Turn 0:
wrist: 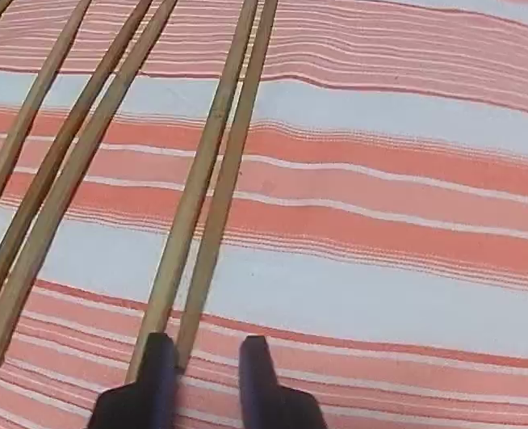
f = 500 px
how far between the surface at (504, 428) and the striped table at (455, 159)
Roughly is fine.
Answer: Roughly 10 centimetres in a straight line.
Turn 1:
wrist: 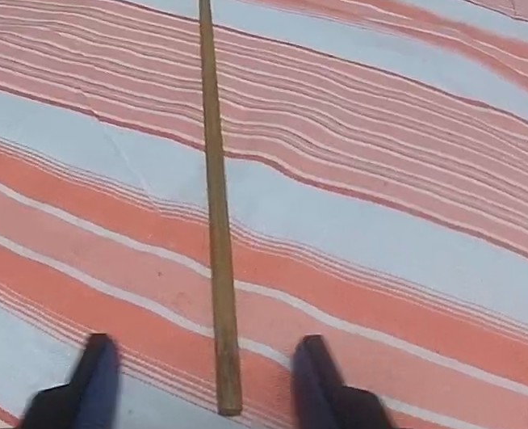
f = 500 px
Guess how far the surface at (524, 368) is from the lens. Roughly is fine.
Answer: The surface at (524, 368) sits about 13 centimetres away.
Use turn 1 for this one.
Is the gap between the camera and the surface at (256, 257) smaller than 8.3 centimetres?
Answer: no
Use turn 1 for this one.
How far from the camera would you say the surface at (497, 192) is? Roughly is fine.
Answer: 17 centimetres.
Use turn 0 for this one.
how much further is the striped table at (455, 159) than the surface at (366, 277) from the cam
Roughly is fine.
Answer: by 3 centimetres
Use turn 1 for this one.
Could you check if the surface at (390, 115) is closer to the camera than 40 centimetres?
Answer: yes
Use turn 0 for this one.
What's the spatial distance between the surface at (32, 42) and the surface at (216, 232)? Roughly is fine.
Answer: Estimated: 17 centimetres.
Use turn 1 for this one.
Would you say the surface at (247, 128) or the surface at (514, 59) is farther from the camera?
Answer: That would be the surface at (514, 59).
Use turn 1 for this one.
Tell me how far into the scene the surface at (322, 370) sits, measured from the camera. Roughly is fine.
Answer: Looks like 11 centimetres.
